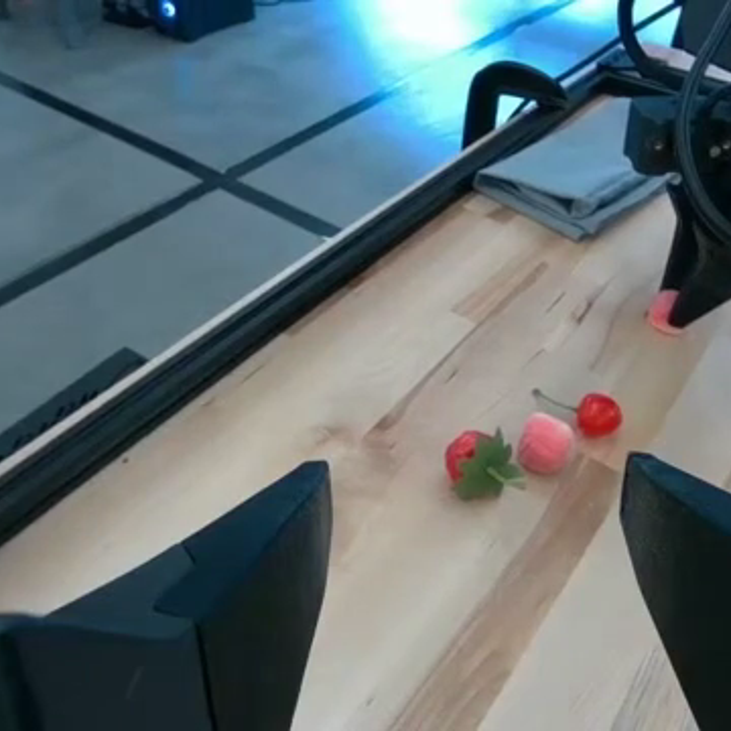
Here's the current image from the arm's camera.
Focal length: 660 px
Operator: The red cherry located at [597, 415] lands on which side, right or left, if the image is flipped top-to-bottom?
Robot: right
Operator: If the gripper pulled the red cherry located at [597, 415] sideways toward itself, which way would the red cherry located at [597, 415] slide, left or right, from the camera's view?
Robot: left
